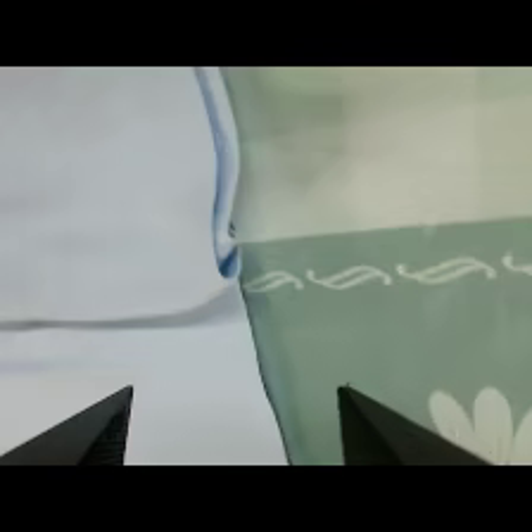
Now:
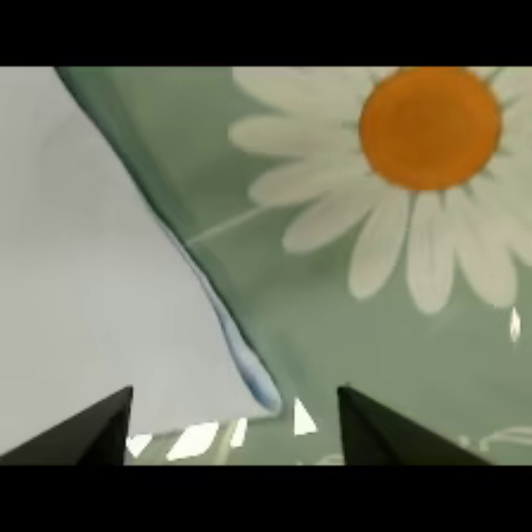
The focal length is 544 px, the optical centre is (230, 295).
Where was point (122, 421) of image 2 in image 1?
on the gripper
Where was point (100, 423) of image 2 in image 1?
on the gripper
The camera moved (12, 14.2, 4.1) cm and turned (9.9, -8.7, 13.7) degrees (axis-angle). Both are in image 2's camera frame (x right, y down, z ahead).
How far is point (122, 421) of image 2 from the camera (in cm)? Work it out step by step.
Same point in image 1: it moves with the camera, so can't triangulate
Depth by eye ~ 18.1 cm
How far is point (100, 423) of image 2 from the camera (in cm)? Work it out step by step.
Same point in image 1: it moves with the camera, so can't triangulate
Depth by eye ~ 16.0 cm
